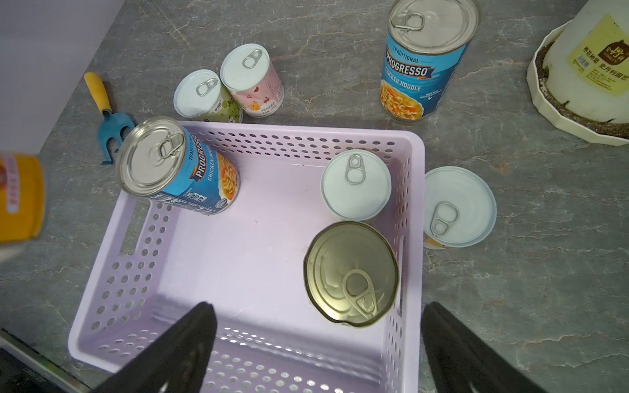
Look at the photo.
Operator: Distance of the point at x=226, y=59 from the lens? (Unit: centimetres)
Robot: Its depth is about 32 centimetres.
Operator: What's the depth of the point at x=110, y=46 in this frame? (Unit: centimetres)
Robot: Somewhere near 48 centimetres.
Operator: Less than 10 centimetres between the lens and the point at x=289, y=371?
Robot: no
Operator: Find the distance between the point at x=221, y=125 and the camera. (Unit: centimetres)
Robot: Around 26 centimetres.
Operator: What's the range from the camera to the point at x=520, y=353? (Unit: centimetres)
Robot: The point at x=520, y=353 sits about 22 centimetres away.
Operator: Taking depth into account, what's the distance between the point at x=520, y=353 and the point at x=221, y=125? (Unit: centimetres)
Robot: About 40 centimetres apart.
